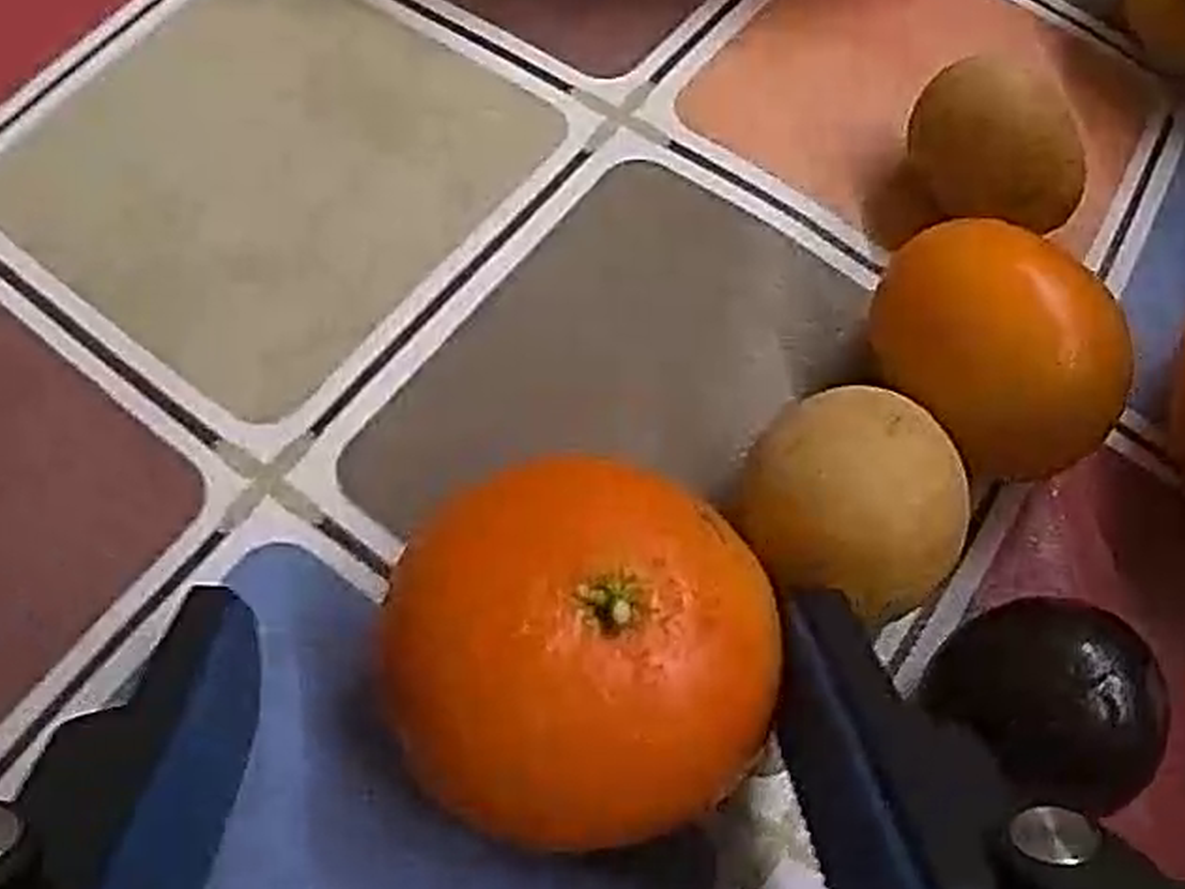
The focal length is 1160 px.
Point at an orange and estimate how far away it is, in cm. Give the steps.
Location: (573, 624)
Edges: (380, 654), (778, 654)
Size in the image = 778 - 380 = 398 px
Real size ~ 3.8 cm
Depth = focal length * real size / size in the image = 1160 * 3.8 / 398 = 11.1 cm
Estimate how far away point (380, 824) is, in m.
0.120
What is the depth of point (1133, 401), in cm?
15.3
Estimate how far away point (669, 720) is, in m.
0.101
